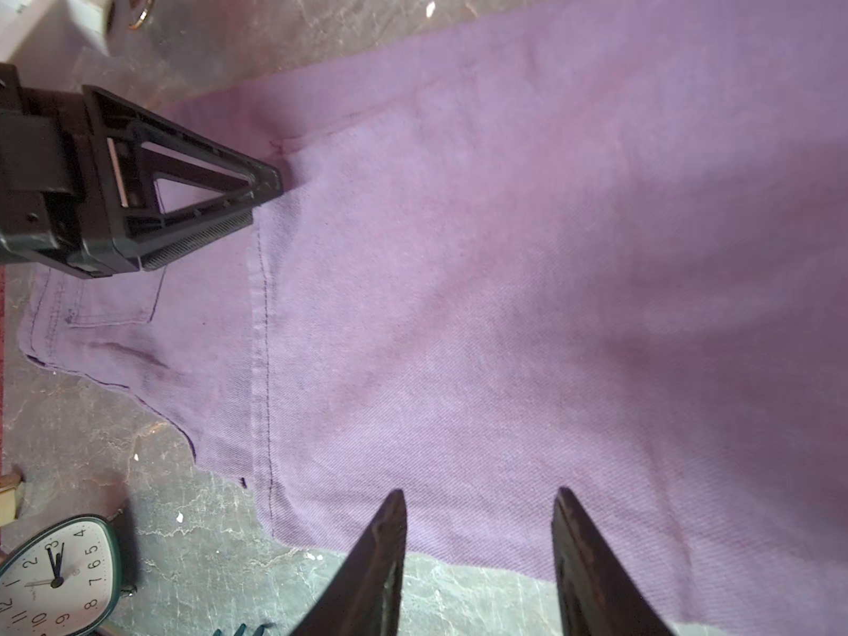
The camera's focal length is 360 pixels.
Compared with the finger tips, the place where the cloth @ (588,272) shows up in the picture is higher.
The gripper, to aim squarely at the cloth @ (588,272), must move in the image up.
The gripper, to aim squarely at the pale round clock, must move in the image down.
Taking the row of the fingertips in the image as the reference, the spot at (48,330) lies above it.
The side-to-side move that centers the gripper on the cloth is 2.1 inches to the right.
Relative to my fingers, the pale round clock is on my left.
